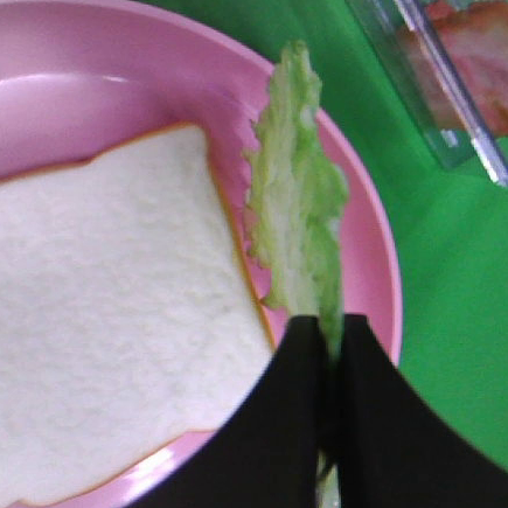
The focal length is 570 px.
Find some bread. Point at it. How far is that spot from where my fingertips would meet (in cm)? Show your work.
Where the fingertips would meet: at (323, 357), depth ≈ 12.1 cm
Bread: at (109, 333), depth ≈ 18.0 cm
Forward = object depth − fingertip depth = 18.0 − 12.1 = 5.9 cm
Right of the fingertips ≈ -6.6 cm
Down from the fingertips ≈ 0.8 cm
Total distance = √(forward² + right² + down²) = √(5.9² + (-6.6)² + 0.8²) = 8.9 cm
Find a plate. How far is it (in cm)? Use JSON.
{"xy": [64, 74], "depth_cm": 18.9}
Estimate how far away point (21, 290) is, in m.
0.172
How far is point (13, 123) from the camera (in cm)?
18.8
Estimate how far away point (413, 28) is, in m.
0.198
